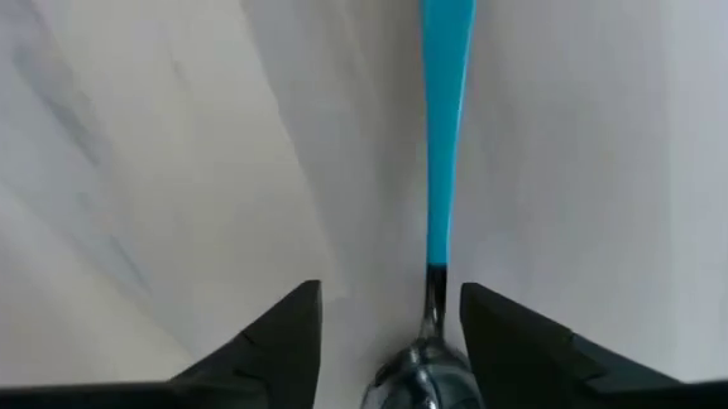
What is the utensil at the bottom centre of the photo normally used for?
Eating or stirring food
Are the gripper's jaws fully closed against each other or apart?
Apart
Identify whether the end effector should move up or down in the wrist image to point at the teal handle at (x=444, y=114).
Up.
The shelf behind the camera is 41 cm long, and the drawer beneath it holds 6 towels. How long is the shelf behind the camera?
The shelf behind the camera is 41 cm long.
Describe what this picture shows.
A shiny metal spoon with a blue handle lies on a pale, marbled surface between the two black jaws of a gripper.
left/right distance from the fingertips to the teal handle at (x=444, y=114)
Right by 0.8 centimeters.
